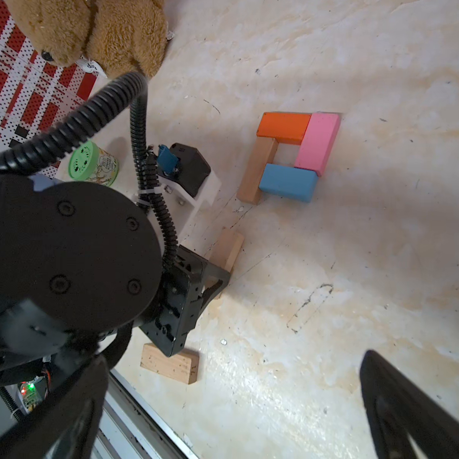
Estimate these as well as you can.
Input: Compute the left/right, up/down and forward/back components of the move to the orange block, in the hand frame. Measure in mm.
Output: right by 62 mm / up by 50 mm / forward by 248 mm
